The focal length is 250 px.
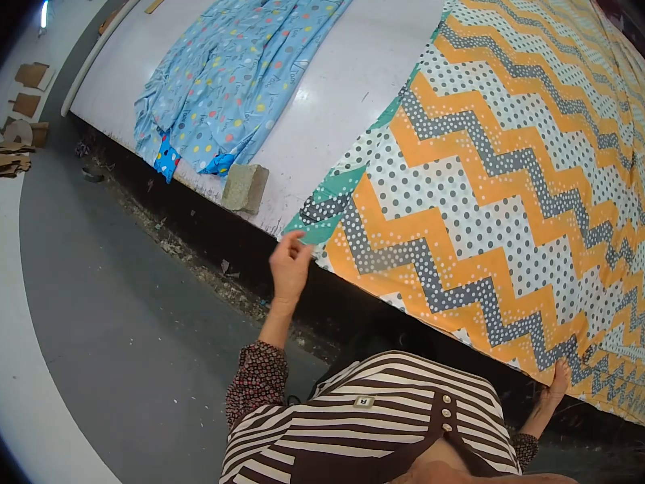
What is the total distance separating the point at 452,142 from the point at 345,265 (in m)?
0.323

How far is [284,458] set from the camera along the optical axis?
153 millimetres

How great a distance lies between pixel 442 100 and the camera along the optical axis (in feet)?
1.336

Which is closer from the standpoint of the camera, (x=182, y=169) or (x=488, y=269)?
(x=488, y=269)

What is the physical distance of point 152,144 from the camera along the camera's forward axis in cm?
66.5

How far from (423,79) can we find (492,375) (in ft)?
4.831

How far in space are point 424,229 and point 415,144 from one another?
16.5cm

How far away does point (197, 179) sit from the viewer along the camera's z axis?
1.953 feet

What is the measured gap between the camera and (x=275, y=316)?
0.409 metres

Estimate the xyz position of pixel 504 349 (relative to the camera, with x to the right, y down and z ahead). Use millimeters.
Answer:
(372, 218, 371)

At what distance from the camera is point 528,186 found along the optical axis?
0.359 m

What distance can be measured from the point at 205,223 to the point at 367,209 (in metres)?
1.357

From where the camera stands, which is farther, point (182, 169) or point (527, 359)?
point (182, 169)

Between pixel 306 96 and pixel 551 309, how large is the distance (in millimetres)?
738

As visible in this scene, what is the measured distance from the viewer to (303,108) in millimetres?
514

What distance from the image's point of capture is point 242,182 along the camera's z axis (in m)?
0.497

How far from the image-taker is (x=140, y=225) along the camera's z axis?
63.58 inches

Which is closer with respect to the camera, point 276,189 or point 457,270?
point 457,270

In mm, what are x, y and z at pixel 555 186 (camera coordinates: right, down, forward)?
(490, -127, 338)

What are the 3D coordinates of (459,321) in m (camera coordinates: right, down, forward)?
(0.260, 0.151, 0.403)

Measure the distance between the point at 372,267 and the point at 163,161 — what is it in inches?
27.74
